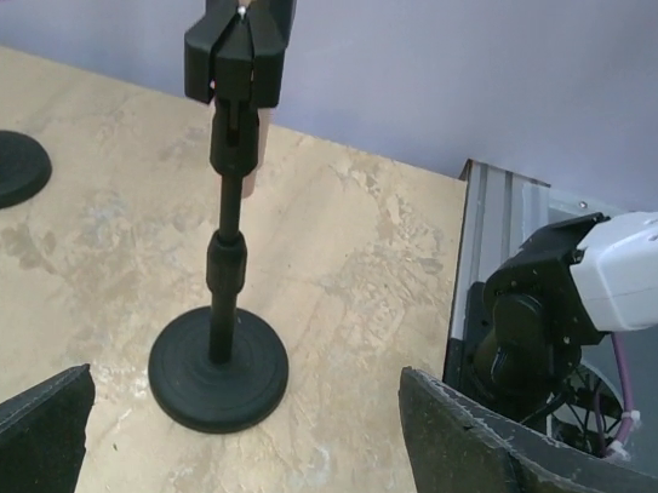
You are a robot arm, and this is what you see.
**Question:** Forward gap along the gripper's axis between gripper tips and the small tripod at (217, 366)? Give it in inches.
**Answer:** Close to 5.7 inches.

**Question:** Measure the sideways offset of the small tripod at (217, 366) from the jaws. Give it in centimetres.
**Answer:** 3.4 centimetres to the left, approximately.

